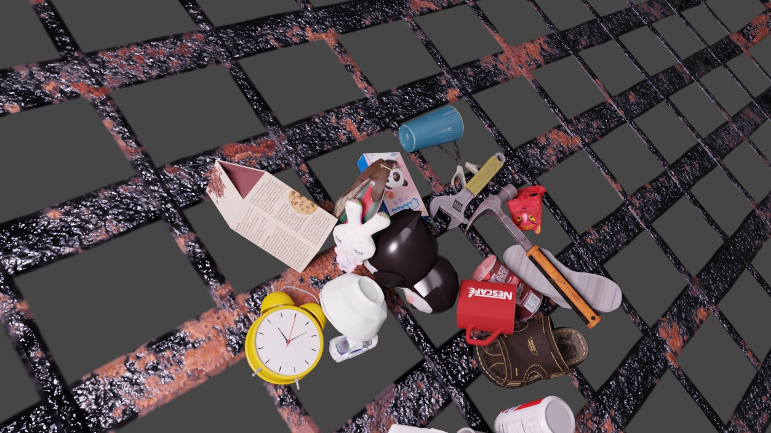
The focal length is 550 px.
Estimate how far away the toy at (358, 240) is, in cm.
87.2
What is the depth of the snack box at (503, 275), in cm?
104.8
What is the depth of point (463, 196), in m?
1.14
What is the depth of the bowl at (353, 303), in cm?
88.5
